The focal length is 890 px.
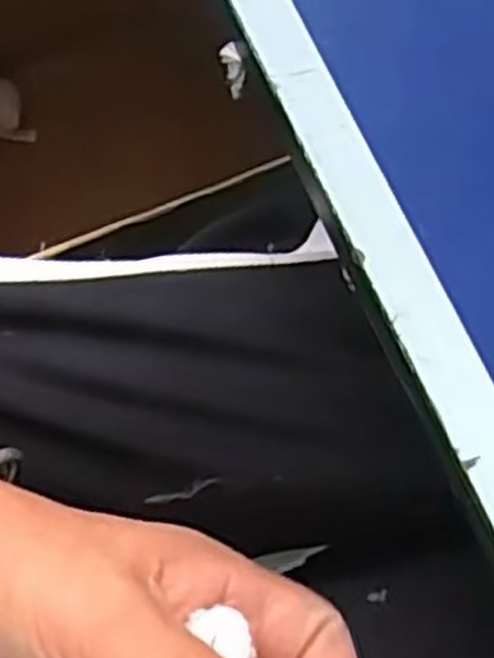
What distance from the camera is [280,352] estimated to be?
1.136ft

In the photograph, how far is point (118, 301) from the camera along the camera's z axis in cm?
36.1

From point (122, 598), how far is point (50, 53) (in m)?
0.658

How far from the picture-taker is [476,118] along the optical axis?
0.953 feet

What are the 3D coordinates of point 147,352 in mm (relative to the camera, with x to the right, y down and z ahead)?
(-39, 9, 351)

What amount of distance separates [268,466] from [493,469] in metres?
0.104

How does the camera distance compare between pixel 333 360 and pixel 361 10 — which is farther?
pixel 333 360

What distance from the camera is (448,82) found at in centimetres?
29.0

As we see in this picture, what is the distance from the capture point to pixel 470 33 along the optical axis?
294 mm

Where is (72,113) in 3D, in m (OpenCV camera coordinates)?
(-0.170, -0.210, 0.847)

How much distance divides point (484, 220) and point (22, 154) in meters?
0.635

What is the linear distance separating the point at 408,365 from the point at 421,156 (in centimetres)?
6.6

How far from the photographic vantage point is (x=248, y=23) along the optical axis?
28.9 cm

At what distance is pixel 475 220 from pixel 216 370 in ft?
0.376

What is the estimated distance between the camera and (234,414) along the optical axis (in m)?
0.347

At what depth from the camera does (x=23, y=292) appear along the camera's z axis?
37.3cm

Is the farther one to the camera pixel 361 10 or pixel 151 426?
pixel 151 426

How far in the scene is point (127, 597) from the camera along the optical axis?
25.1cm

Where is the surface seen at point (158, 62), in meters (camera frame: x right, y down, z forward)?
(-0.083, -0.254, 0.825)

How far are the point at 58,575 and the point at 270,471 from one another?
114 mm

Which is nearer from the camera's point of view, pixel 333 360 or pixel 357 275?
pixel 357 275
